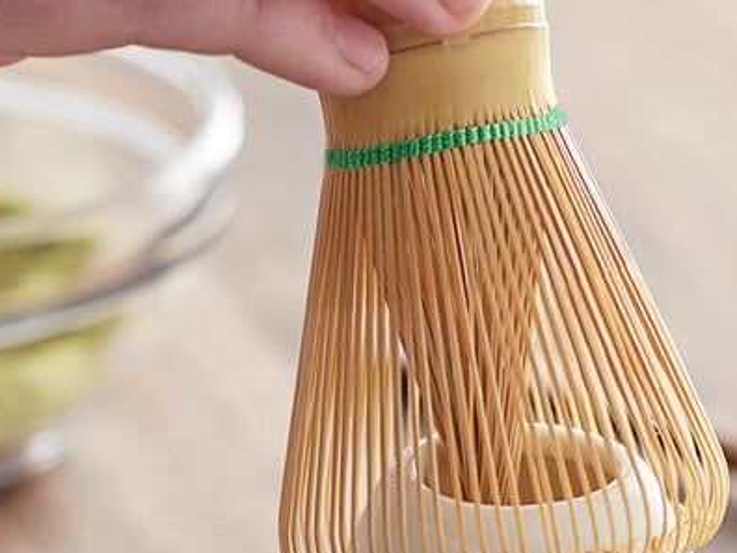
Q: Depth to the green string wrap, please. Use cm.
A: From where the picture was taken, the green string wrap is about 41.7cm away.
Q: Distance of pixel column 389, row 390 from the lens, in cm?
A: The depth of pixel column 389, row 390 is 43.2cm.
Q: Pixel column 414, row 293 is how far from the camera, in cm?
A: The distance from the camera to pixel column 414, row 293 is 42.3cm.
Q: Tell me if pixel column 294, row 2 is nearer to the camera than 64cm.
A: Yes
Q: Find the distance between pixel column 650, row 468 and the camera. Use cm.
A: Pixel column 650, row 468 is at a depth of 44.2cm.
